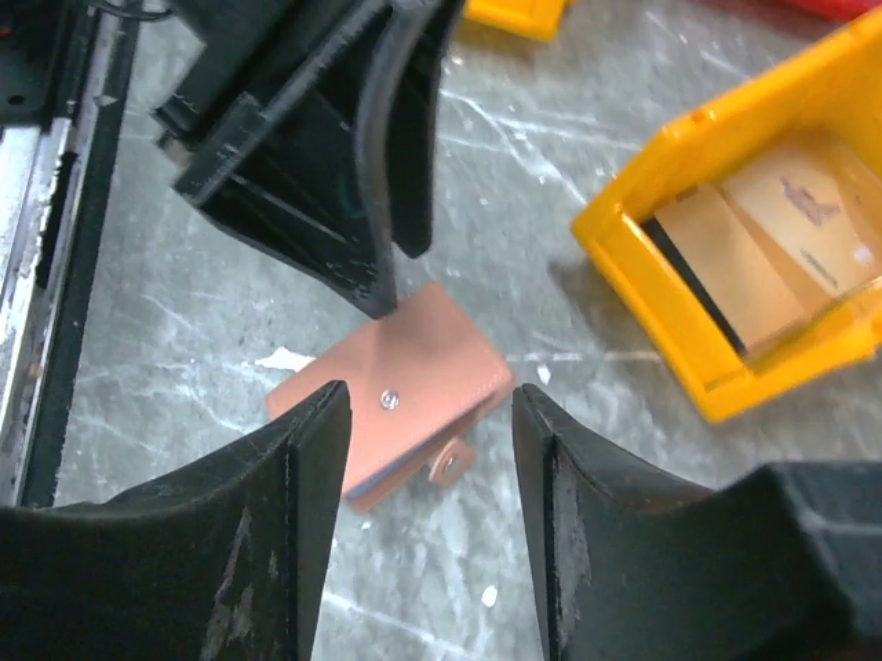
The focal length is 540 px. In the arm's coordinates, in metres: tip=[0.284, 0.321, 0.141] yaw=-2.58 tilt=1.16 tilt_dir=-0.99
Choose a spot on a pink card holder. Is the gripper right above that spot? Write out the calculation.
Pink card holder: at (421, 371)
Where the gripper would land: (451, 421)
Gap right in the image ~ -0.014 m
Gap up in the image ~ 0.023 m
Image right, in the arm's axes = (cos(yaw), sin(yaw)) = (cos(-2.58), sin(-2.58)) = (-0.846, -0.533)
Image up, in the arm's axes = (-sin(yaw), cos(yaw)) = (0.533, -0.846)
Move = gap right * image right + gap up * image up = -0.014 * (-0.846, -0.533) + 0.023 * (0.533, -0.846) = (0.024, -0.012) m
Target = tip + move = (0.284, 0.321) + (0.024, -0.012) = (0.308, 0.309) m
Distance to move = sqrt(0.024**2 + (-0.012)**2) = 0.027 m
Lined up (within 0.02 m)? 0.027 >= 0.02, so no
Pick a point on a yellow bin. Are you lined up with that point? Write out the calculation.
Yellow bin: at (824, 88)
Where the gripper would land: (451, 421)
Gap right in the image ~ 0.187 m
Gap up in the image ~ 0.164 m
Image right, in the arm's axes = (cos(yaw), sin(yaw)) = (cos(-2.58), sin(-2.58)) = (-0.846, -0.533)
Image up, in the arm's axes = (-sin(yaw), cos(yaw)) = (0.533, -0.846)
Move = gap right * image right + gap up * image up = 0.187 * (-0.846, -0.533) + 0.164 * (0.533, -0.846) = (-0.071, -0.238) m
Target = tip + move = (0.284, 0.321) + (-0.071, -0.238) = (0.213, 0.083) m
Distance to move = sqrt((-0.071)**2 + (-0.238)**2) = 0.248 m
Lined up (within 0.02 m)? 0.248 >= 0.02, so no
